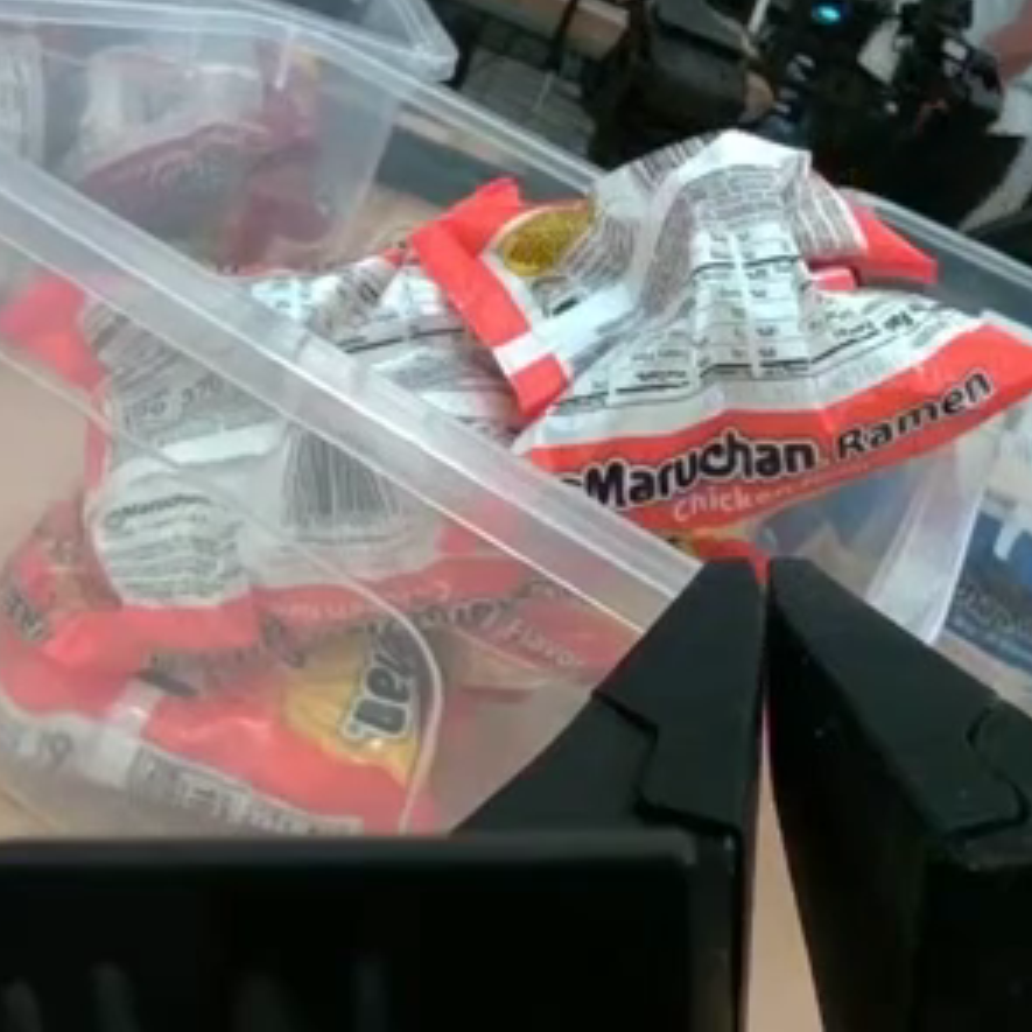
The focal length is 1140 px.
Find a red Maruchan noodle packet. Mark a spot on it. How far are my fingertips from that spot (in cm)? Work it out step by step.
Where the fingertips would meet: pixel (759, 611), depth ≈ 11.0 cm
Red Maruchan noodle packet: pixel (718, 208), depth ≈ 23.5 cm
Ahead = object depth − fingertip depth = 23.5 − 11.0 = 12.5 cm
Right of the fingertips ≈ 0.3 cm
Down from the fingertips ≈ -6.1 cm
Straight-line distance = √(ahead² + right² + down²) = √(12.5² + 0.3² + (-6.1)²) = 13.9 cm
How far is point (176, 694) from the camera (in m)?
0.231
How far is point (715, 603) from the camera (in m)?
0.093
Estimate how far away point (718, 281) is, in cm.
22.4
